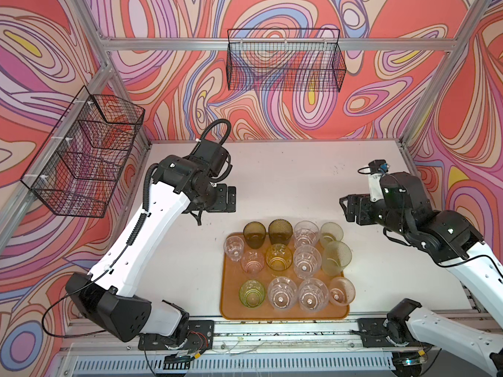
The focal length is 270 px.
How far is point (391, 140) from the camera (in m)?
1.259
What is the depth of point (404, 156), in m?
1.208
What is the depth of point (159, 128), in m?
1.219
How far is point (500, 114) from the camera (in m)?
0.765
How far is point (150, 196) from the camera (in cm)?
46.0
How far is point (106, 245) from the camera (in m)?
0.966
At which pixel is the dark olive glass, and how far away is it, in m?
(279, 230), 0.907 m
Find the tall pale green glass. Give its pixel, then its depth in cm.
(336, 256), 87.6 cm
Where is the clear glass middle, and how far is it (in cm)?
(305, 231), 90.5 cm
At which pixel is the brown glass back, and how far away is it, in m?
(255, 233), 0.903 m
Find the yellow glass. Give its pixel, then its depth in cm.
(279, 257), 87.9 cm
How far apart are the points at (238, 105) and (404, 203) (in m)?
0.788
